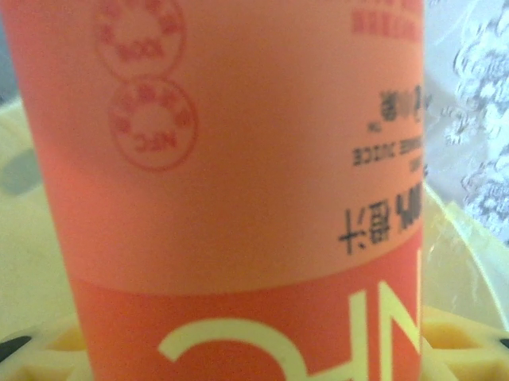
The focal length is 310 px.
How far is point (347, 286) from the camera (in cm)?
5.0
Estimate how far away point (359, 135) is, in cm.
5.0
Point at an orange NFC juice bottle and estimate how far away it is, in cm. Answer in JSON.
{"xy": [231, 182], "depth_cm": 4.5}
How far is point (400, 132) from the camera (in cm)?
5.4
